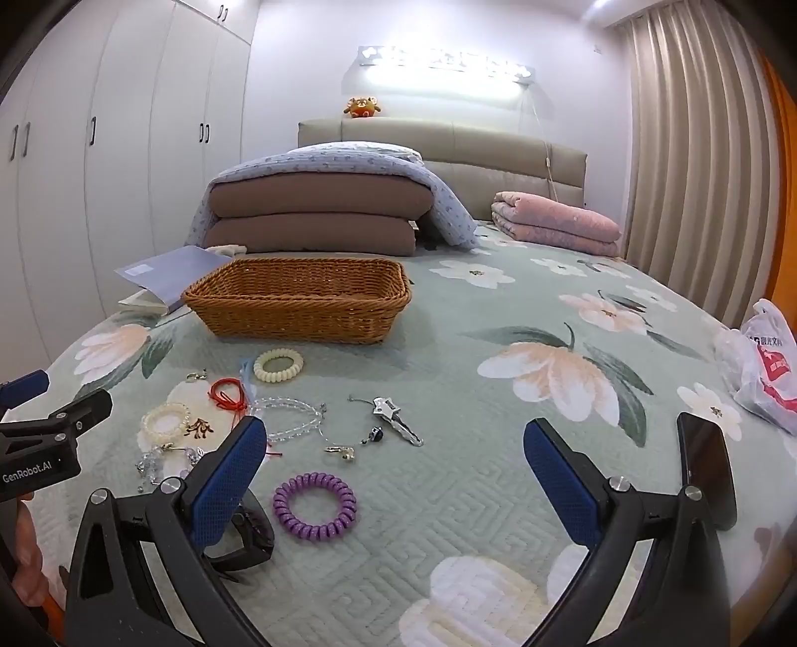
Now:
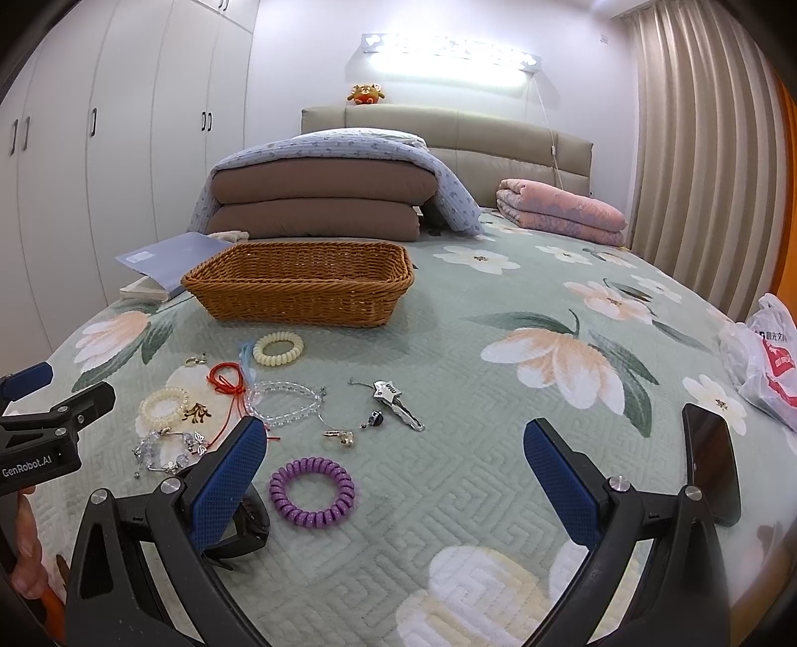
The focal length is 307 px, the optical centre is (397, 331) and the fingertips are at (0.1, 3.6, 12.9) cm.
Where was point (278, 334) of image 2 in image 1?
[277, 351]
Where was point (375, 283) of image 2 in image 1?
[373, 301]
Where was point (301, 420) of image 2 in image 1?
[302, 436]
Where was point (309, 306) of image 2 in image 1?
[308, 323]
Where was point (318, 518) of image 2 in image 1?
[322, 532]
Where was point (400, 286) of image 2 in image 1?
[397, 303]
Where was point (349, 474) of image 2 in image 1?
[351, 489]
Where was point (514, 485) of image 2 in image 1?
[512, 497]
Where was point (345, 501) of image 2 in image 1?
[348, 514]
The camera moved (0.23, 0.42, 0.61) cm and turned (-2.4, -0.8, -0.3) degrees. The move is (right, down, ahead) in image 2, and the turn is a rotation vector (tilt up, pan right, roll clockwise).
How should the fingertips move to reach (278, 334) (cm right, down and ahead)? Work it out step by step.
In image 1: (277, 351)
Lens distortion: small
With the camera's turn undone = (277, 351) rotated by (2.4, 0.8, 0.3) degrees = (282, 337)
Shift in x = 282 − 278 = 4 px, too small to triangulate
Estimated depth ≈ 32.0 cm
Right of the camera ≈ -13.1 cm
Down from the camera ≈ 0.3 cm
Offset = (right, down, depth) − fingertips = (-13.1, 0.3, 32.0) − (0.1, 3.6, 12.9) = (-13.2, -3.3, 19.1) cm
Between the fingers? no
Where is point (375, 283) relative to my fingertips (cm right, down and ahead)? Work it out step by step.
In image 1: (373, 301)
Lens distortion: small
With the camera's turn undone = (373, 301) rotated by (2.4, 0.8, 0.3) degrees = (377, 288)
Shift in y = 288 − 283 = 5 px, too small to triangulate
Estimated depth ≈ 31.0 cm
Right of the camera = (x − centre x) × depth ÷ focal length = (375 − 397) × 31.0 ÷ 307 = -2.2 cm
Down from the camera = (y − centre y) × depth ÷ focal length = (283 − 331) × 31.0 ÷ 307 = -4.8 cm
Offset = (right, down, depth) − fingertips = (-2.2, -4.8, 31.0) − (0.1, 3.6, 12.9) = (-2.3, -8.4, 18.1) cm
Between the fingers? no
